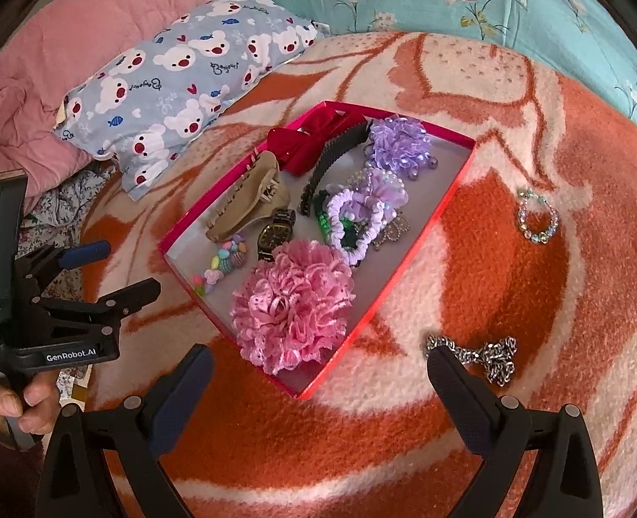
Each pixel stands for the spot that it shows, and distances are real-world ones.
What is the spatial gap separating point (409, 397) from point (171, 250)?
0.264 meters

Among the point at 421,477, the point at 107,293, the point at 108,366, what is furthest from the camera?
the point at 107,293

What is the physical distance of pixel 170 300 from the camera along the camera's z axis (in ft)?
0.720

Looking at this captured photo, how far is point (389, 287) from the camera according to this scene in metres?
0.170

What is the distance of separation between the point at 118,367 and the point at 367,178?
0.899 ft

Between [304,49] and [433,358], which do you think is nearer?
[433,358]

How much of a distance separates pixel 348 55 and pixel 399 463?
594mm

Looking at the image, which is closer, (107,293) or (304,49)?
(107,293)

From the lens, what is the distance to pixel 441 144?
249mm

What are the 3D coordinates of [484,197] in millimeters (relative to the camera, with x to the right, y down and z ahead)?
(163, -62, 219)

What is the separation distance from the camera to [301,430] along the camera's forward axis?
0.499 feet

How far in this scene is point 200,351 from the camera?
0.094 metres

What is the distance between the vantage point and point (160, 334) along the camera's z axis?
7.45 inches

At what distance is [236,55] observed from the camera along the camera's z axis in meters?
0.368

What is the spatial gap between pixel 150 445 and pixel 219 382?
13.7 cm

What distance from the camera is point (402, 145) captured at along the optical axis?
233 millimetres

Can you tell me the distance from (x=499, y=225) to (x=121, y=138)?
1.814 ft

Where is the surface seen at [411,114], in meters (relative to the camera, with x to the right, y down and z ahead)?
(0.123, -0.195, 0.298)

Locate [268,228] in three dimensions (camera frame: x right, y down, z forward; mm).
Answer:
(-45, -28, 236)

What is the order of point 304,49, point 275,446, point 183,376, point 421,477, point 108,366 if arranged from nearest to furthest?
point 183,376 < point 421,477 < point 275,446 < point 108,366 < point 304,49

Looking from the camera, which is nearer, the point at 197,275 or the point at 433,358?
the point at 433,358

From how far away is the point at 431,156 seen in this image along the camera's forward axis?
9.48 inches

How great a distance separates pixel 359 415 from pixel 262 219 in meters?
0.193
